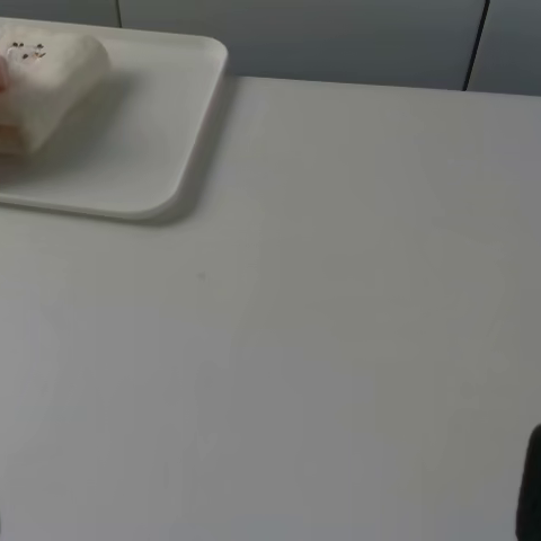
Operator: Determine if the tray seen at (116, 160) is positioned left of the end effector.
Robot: Yes
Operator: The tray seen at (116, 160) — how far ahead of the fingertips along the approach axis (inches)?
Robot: 16.9 in
